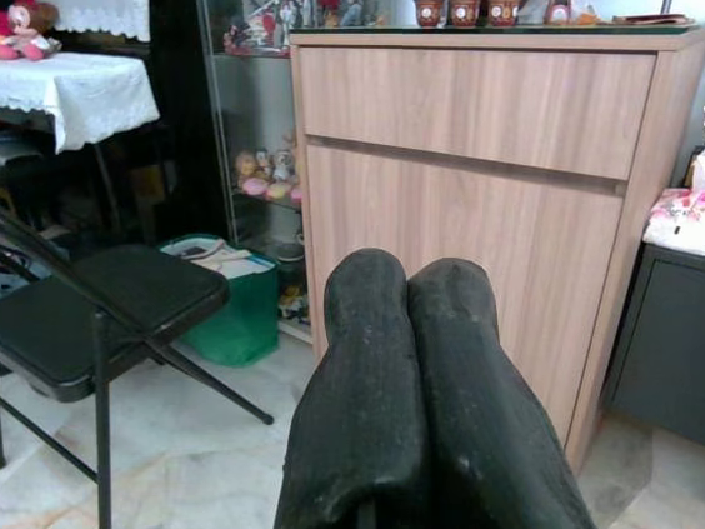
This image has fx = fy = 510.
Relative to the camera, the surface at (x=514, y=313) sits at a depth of 29.7 inches.
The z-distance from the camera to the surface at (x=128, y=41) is 52.3 inches.
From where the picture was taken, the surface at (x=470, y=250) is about 29.8 inches away.
